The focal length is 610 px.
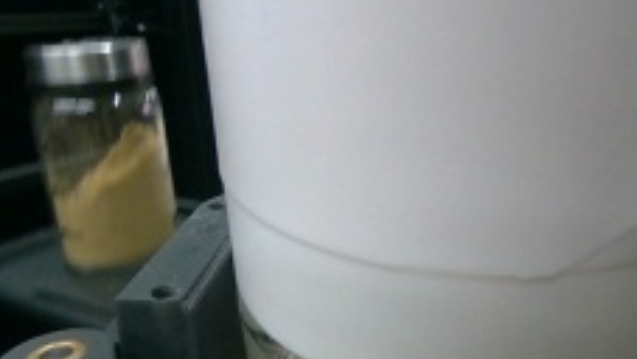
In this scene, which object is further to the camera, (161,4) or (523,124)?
(161,4)

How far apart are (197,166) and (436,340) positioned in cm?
152.7

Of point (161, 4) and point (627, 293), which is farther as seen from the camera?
point (161, 4)

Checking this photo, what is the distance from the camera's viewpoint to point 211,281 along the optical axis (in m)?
0.08

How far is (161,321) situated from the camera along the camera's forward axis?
0.245 ft

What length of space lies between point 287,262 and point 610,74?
0.04 meters

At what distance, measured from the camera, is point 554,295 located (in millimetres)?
55

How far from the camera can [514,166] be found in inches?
1.96

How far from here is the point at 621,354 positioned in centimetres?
5.9

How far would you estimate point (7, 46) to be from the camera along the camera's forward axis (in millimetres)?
1284

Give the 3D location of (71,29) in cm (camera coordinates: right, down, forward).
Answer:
(-51.1, -31.5, 135.6)

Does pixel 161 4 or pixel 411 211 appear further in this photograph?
pixel 161 4

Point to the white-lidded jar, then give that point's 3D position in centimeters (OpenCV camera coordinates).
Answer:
(534,88), at (1.7, -0.7, 4.7)

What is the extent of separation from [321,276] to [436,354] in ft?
0.05

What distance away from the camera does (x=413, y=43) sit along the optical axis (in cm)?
4.8

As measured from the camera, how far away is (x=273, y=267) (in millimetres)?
67

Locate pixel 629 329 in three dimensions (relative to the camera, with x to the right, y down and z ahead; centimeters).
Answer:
(3.2, 1.5, 5.8)
